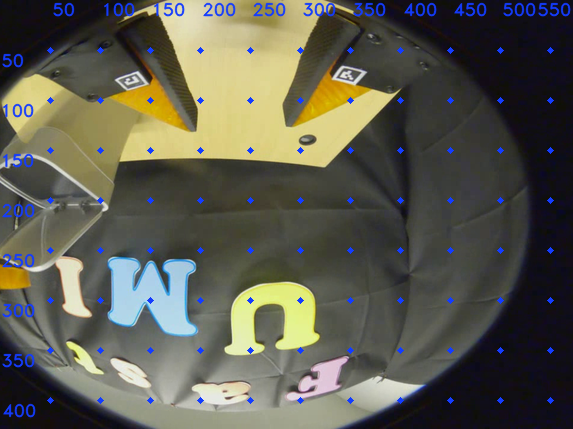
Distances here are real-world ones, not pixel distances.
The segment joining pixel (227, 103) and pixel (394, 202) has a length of 86 cm.
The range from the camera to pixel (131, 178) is 53 cm.
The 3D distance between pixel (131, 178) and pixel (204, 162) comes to 31 cm.
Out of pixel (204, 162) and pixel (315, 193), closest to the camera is pixel (204, 162).
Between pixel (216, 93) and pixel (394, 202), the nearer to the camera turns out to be pixel (216, 93).
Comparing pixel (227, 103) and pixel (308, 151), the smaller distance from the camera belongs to pixel (227, 103).
